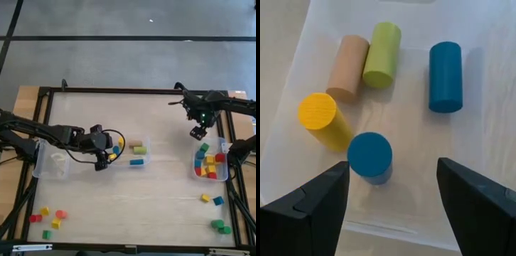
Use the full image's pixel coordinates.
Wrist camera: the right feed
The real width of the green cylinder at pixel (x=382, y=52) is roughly 2.7 cm.
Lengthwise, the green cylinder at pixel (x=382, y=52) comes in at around 6.6 cm.
